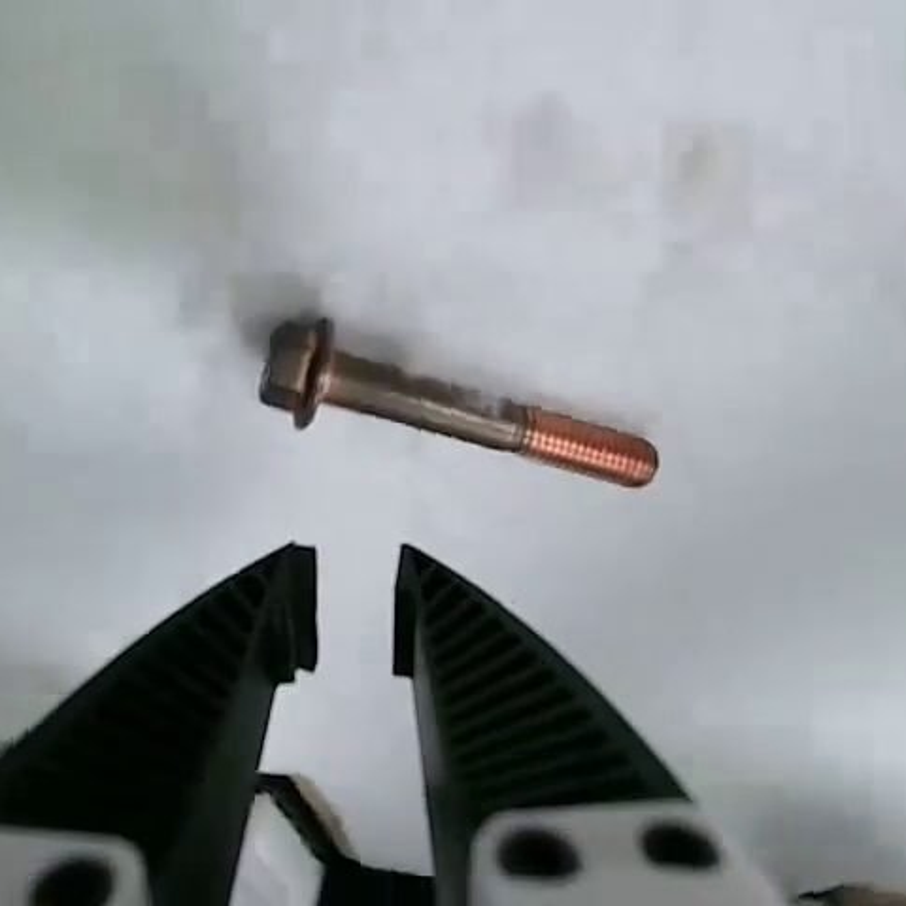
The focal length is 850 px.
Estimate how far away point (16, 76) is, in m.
0.140
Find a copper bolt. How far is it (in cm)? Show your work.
Position in the image: (455, 404)
Edges: (265, 363), (621, 428)
Size in pixels = sqrt((621 - 265)^2 + (428 - 363)^2) = 362 px
Real size ≈ 7.3 cm
Distance = focal length * real size / size in pixels = 850 * 7.3 / 362 = 17.1 cm
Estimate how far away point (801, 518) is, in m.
0.181
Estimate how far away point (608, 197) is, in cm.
14.5
